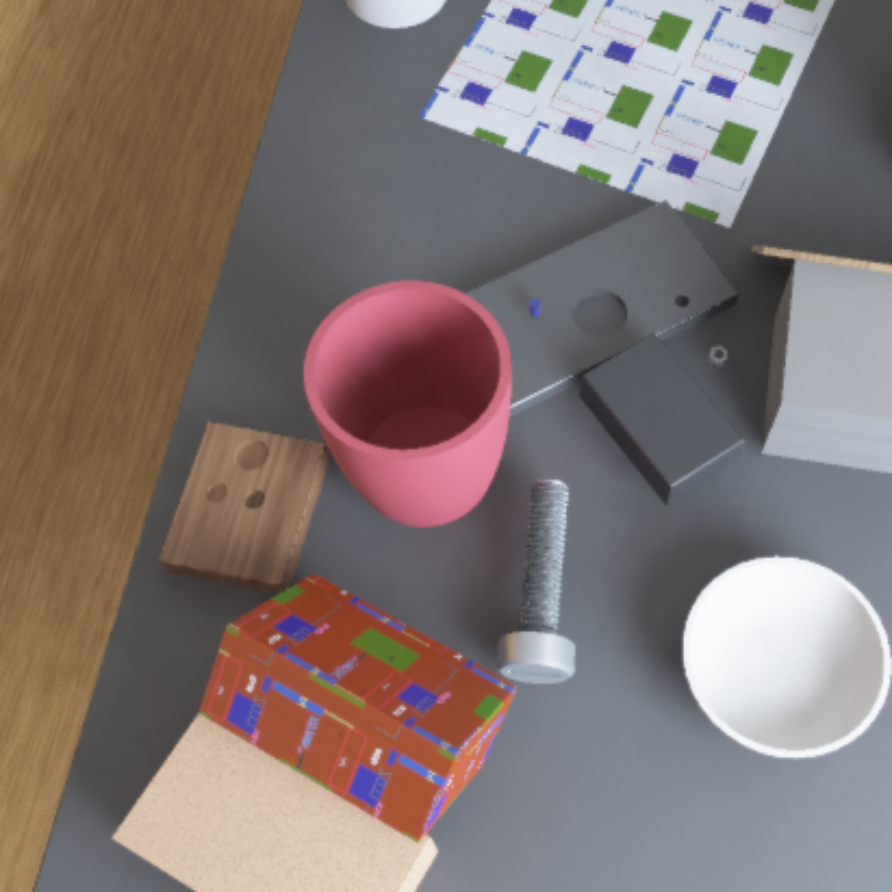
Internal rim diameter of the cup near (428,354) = 8.7 cm
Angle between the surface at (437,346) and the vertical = 5 degrees
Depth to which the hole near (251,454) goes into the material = 0.4 cm
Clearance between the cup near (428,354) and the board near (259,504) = 1.2 cm
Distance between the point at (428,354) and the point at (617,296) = 12.7 cm
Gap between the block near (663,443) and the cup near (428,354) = 5.2 cm
